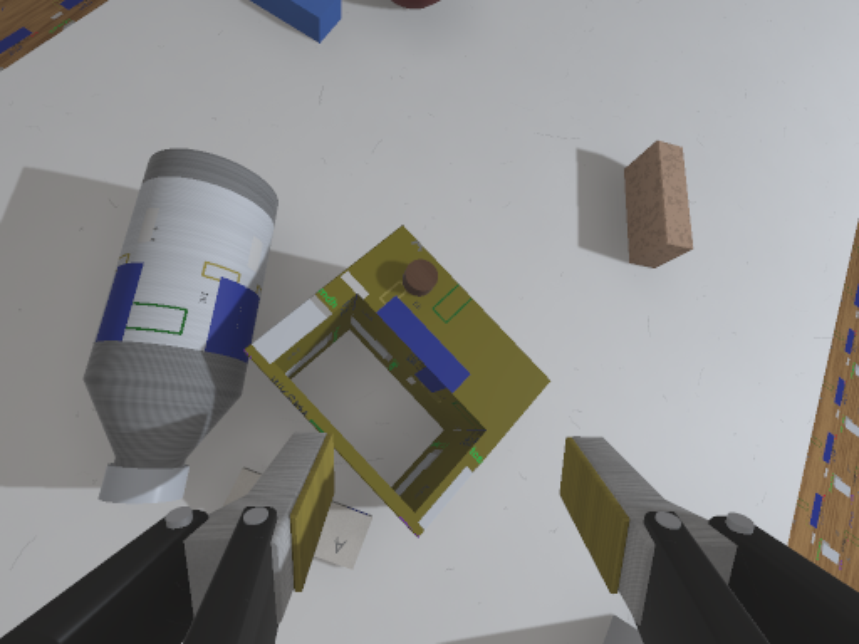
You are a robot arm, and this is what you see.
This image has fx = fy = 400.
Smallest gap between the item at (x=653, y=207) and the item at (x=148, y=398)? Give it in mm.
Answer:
247mm
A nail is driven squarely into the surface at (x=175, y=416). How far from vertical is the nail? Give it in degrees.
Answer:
42°
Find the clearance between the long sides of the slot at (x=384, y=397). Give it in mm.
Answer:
45mm
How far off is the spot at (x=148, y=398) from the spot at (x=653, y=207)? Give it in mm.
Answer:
319mm
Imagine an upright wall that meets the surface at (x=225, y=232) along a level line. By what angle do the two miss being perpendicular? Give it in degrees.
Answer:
33°
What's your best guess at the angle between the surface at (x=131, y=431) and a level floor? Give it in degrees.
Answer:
32°
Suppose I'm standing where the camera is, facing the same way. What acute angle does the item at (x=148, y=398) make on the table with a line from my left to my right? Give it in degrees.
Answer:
86°
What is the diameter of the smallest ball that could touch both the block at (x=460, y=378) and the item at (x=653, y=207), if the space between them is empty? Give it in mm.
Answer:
150mm
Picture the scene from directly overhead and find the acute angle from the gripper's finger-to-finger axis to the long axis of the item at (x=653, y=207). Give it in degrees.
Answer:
86°
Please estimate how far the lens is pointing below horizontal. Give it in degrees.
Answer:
70°
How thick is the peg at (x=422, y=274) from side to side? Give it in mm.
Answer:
15mm
